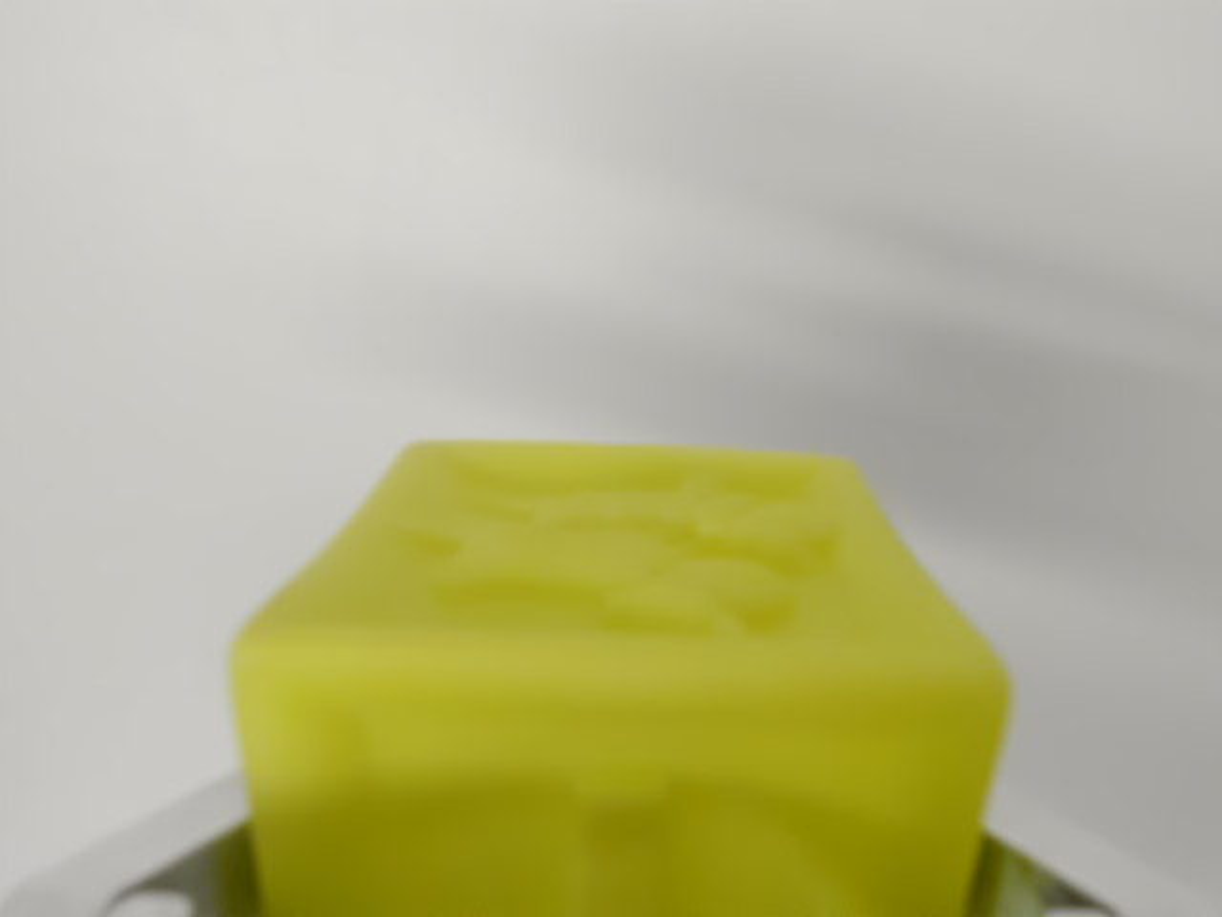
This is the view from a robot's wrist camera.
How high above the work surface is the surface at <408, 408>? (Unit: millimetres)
0 millimetres.

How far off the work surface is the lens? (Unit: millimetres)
348 millimetres.

